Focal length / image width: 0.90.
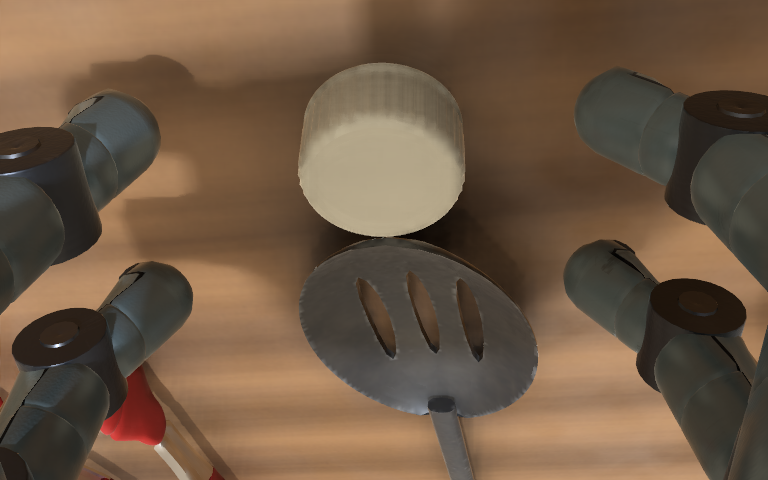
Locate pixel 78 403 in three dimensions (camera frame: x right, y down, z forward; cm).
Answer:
(-5.0, 2.7, 11.3)

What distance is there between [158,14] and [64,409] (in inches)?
3.07

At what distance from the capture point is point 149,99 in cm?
15.5

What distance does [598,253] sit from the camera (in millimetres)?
138

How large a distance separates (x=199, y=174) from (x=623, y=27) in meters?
0.103

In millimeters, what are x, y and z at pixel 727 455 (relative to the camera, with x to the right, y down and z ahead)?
(50, 32, 101)

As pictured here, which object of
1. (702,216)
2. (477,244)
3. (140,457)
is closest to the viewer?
(702,216)

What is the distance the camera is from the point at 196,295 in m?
0.208

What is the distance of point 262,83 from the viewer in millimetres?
151

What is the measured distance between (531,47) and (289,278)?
9.6 centimetres

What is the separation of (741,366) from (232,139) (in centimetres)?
11.5

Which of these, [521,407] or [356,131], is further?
[521,407]

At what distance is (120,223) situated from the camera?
185 millimetres

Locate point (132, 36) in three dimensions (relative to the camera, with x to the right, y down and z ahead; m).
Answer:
(-0.052, -0.042, 0.143)

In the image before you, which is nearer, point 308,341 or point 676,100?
point 676,100

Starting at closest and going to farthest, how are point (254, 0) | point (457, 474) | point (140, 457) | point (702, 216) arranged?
point (702, 216)
point (254, 0)
point (457, 474)
point (140, 457)

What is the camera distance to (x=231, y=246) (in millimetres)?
191

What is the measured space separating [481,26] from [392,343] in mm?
115

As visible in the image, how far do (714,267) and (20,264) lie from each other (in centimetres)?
17.2

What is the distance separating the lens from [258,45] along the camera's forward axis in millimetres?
144

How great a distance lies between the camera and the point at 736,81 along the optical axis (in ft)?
0.483

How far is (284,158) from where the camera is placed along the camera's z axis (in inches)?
6.56

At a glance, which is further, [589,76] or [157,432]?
[157,432]
